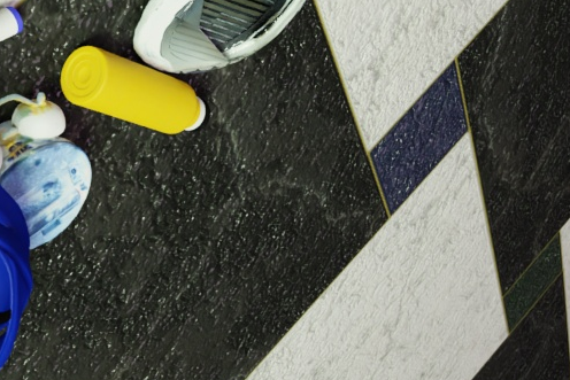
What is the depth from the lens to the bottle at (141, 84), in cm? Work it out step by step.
Edges: (61, 68), (204, 119)
Real size parallel to the image plane ≈ 11.5 cm
Apparent size = sqrt((204 - 61)^2 + (119 - 68)^2) = 152 px
Focal length ≈ 1050 px
Distance from the camera = focal length * real size / apparent size = 1050 * 11.5 / 152 = 79.4 cm
